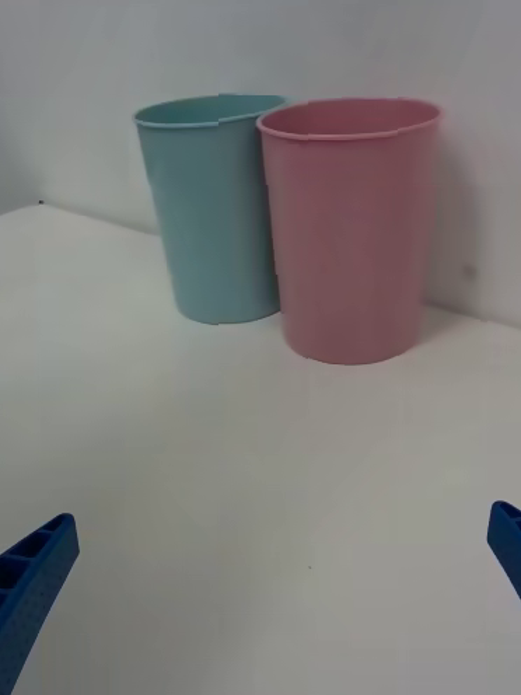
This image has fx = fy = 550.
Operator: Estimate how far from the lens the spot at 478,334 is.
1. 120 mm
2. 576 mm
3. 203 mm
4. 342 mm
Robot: 2
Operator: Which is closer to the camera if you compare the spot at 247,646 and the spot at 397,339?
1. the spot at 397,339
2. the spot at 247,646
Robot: 2
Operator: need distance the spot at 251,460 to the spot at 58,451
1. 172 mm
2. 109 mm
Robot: 1
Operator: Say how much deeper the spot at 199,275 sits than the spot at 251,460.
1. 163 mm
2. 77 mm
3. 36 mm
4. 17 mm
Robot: 1
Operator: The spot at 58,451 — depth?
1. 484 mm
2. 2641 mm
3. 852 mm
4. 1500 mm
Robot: 1
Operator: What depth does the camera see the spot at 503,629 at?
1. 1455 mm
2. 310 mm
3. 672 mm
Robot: 2
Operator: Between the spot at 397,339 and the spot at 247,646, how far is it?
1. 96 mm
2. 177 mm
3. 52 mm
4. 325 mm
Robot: 4
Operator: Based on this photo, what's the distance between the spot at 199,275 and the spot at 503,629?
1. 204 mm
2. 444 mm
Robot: 2
